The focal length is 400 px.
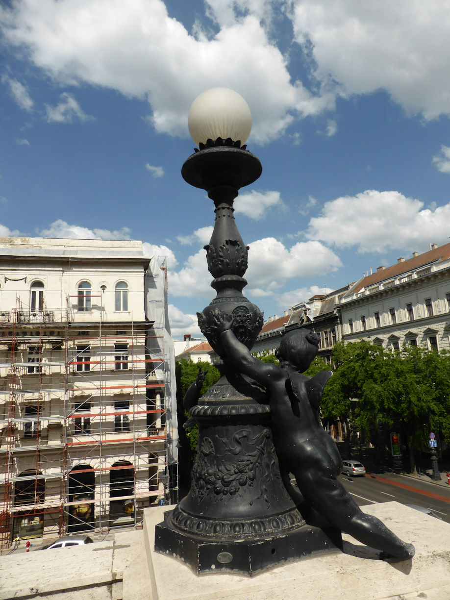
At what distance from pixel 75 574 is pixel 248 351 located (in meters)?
2.25

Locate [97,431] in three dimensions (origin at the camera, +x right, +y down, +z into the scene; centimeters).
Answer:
(-641, 658, 1989)

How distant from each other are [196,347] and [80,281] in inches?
2270

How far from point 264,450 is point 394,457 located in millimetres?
27027

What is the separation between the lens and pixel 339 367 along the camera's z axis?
86.5 feet

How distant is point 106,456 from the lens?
63.6 feet

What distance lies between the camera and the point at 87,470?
58.3ft

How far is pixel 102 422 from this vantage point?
20.0m

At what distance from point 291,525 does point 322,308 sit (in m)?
43.6

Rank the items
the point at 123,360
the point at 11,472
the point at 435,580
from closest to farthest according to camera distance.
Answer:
the point at 435,580 < the point at 11,472 < the point at 123,360

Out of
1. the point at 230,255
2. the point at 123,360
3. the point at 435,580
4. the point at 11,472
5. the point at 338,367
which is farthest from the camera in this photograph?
the point at 338,367

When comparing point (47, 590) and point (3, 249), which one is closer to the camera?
point (47, 590)

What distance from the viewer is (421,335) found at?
30469mm

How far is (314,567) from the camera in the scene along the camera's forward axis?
283 cm

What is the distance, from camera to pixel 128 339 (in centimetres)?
2153

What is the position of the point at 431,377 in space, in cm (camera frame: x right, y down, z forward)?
(1196, 448, 2300)

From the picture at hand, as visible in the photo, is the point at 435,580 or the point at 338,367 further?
the point at 338,367

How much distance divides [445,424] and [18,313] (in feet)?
76.4

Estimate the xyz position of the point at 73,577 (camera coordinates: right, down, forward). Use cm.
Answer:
(-119, 218, 311)

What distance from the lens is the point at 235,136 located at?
12.9ft

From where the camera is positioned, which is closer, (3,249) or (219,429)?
(219,429)

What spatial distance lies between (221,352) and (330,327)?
4077 centimetres

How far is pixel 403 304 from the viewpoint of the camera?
107 ft
